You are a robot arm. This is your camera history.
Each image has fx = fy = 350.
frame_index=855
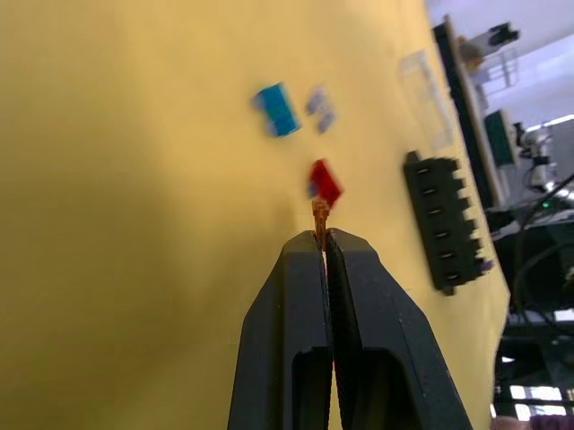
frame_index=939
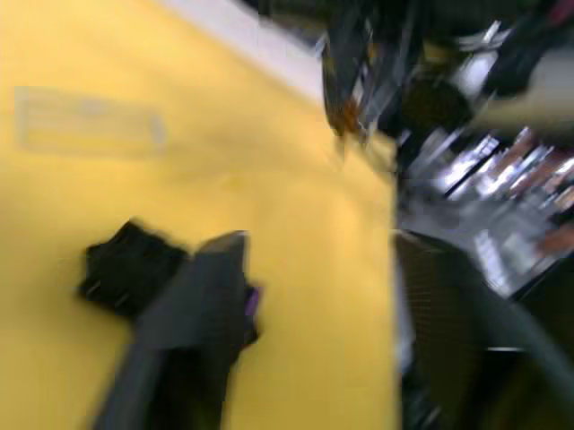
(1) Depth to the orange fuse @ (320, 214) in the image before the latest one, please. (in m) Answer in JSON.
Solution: {"result_m": 0.109}
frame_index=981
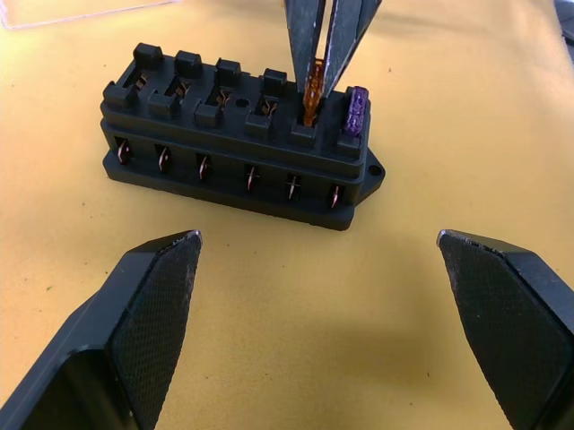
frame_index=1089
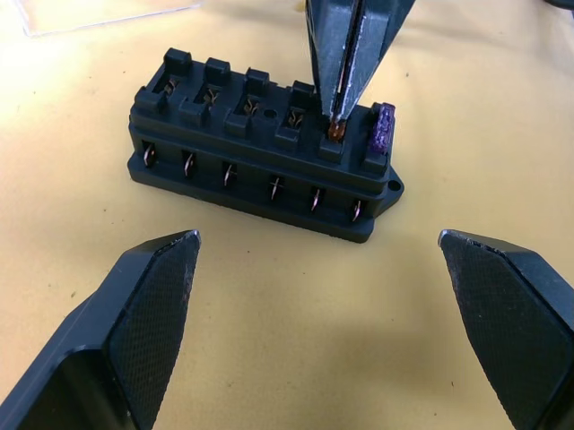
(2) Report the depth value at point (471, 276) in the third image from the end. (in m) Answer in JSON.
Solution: {"result_m": 0.068}
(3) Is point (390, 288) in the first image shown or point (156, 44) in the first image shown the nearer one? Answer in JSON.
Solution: {"result": "point (390, 288) in the first image shown"}
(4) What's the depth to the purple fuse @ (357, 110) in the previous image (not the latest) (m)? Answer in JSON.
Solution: {"result_m": 0.115}
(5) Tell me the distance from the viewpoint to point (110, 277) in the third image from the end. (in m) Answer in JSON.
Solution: {"result_m": 0.168}
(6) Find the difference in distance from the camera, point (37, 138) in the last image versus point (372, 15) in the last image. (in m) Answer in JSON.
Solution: {"result_m": 0.040}
